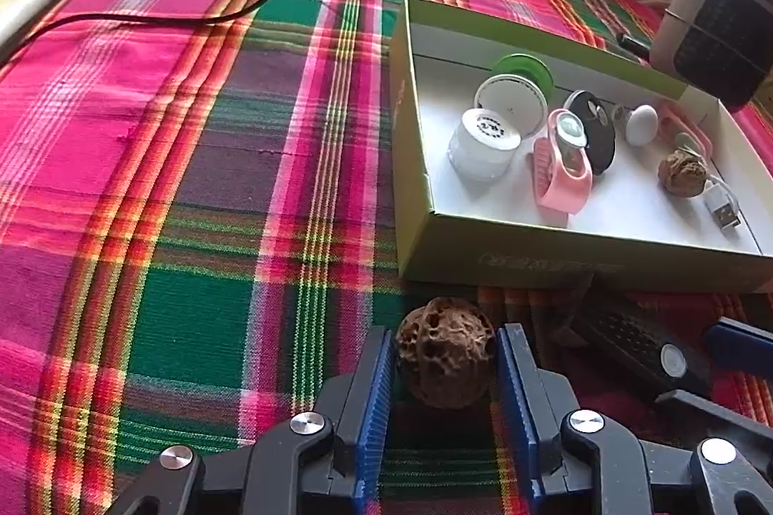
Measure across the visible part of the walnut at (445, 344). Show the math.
True size: about 3.0 cm
Edges: (445, 297), (445, 408)
Size in pixels = 408 - 297 = 111 px
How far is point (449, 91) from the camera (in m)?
0.216
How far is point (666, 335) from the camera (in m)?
0.139
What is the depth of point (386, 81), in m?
0.208
